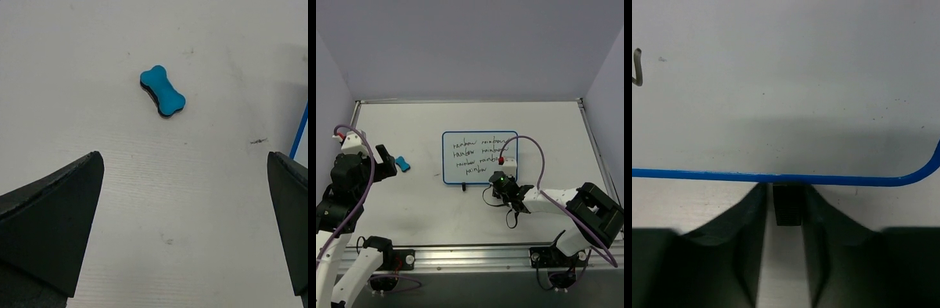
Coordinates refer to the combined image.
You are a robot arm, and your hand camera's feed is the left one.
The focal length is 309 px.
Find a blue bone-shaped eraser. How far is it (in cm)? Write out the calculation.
Position in the image: (162, 91)
Endpoints: (148, 69), (176, 112)
Size in the image = √((176 - 148)² + (112 - 69)²) = 51 px
True size ≈ 7.2 cm
Distance = focal length × true size / size in the image = 309 × 7.2 / 51 = 43.6 cm
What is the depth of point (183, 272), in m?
0.381
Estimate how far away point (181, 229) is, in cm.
39.6
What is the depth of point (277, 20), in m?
0.518
